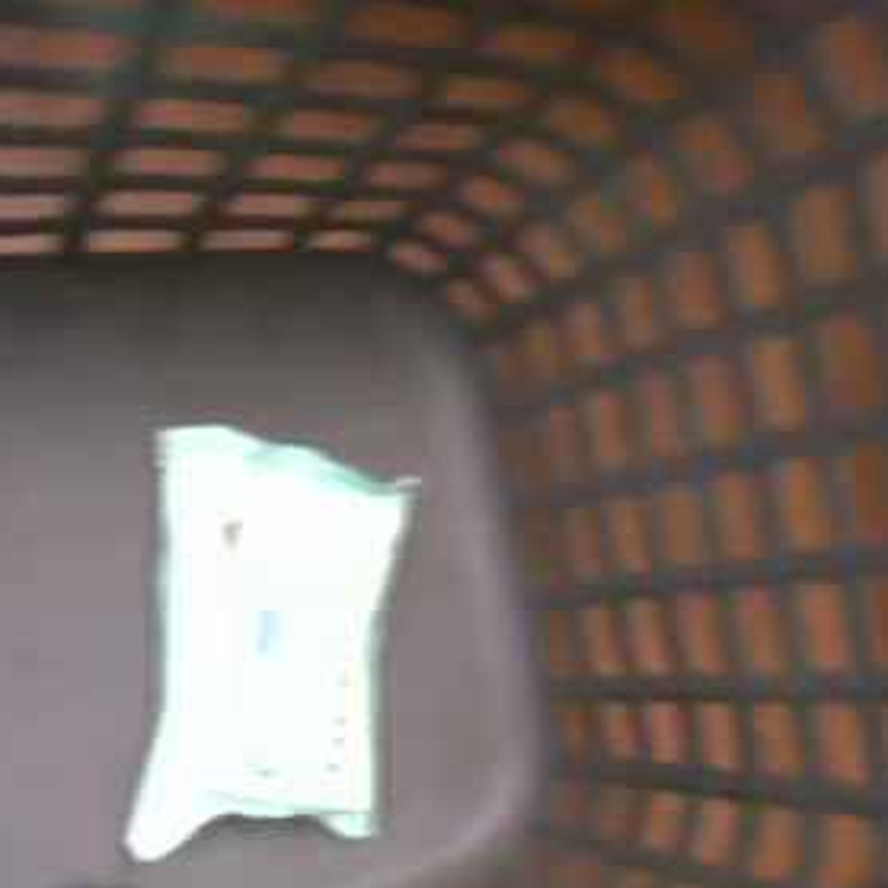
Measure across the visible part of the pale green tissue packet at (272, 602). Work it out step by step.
Actual size ≈ 12.1 cm
Opposite edges: (256, 815), (285, 448)
Apparent size = √((285 - 256)² + (815 - 448)²) = 368 px
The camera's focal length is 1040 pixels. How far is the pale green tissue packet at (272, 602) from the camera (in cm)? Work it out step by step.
Depth = focal length · actual size / apparent size = 1040 · 12.1 / 368 = 34.2 cm
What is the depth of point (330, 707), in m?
0.351
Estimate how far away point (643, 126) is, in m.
0.288
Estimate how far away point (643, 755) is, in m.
0.354
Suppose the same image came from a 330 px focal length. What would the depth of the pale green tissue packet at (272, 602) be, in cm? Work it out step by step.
Depth = focal length · actual size / apparent size = 330 · 12.1 / 368 = 10.9 cm
